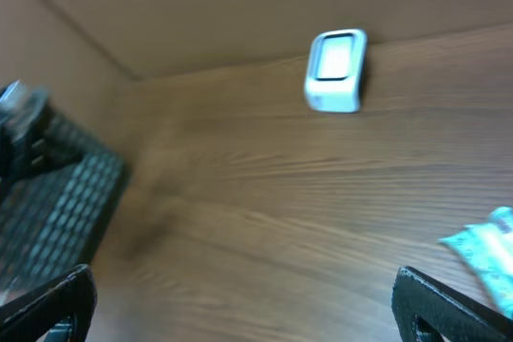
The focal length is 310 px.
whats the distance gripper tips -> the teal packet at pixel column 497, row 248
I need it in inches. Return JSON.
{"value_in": 14.9}

